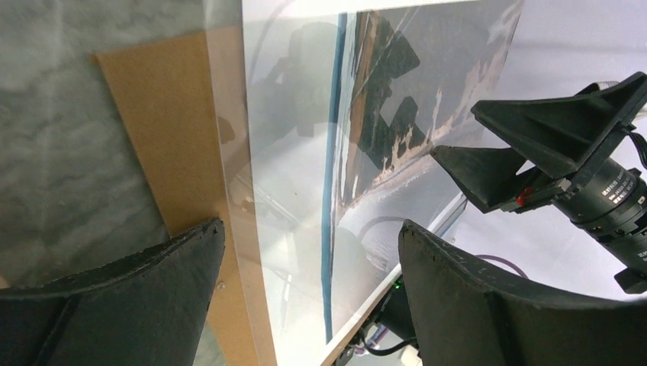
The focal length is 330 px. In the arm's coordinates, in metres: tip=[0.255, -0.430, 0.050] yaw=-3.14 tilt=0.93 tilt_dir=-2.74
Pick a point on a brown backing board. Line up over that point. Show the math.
Brown backing board: pixel (160, 74)
Going straight down, the gripper lands at: (261, 198)
Error right in the image: about -0.036 m
Error up in the image: about 0.068 m
Image right, in the arm's axes = (cos(yaw), sin(yaw)) = (cos(-3.14), sin(-3.14)) = (-1.000, -0.002)
Image up, in the arm's axes = (-sin(yaw), cos(yaw)) = (0.002, -1.000)
Move = error right * image right + error up * image up = -0.036 * (-1.000, -0.002) + 0.068 * (0.002, -1.000) = (0.036, -0.068) m
Goal = tip + move = (0.255, -0.430) + (0.036, -0.068) = (0.291, -0.498) m
Length of the move = sqrt(0.036^2 + (-0.068)^2) = 0.077 m
Lined up already (within 0.02 m)? 0.077 >= 0.02, so no
